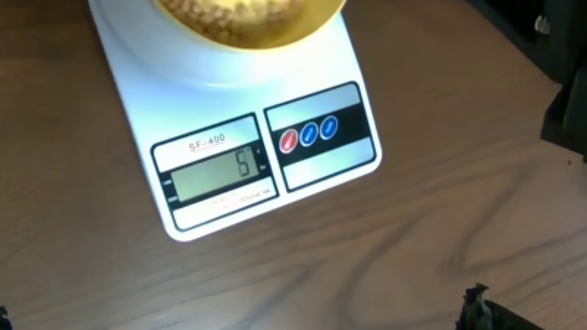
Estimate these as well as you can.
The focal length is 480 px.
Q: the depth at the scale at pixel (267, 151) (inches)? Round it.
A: Around 12 inches.
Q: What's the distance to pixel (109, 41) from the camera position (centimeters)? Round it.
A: I'd say 26 centimeters.
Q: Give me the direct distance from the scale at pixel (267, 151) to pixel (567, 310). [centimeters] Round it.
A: About 27 centimeters apart.
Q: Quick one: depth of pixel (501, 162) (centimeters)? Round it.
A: Around 38 centimeters.
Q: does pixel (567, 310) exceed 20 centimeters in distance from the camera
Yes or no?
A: yes
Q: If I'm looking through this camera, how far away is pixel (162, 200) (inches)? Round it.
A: Roughly 11 inches.
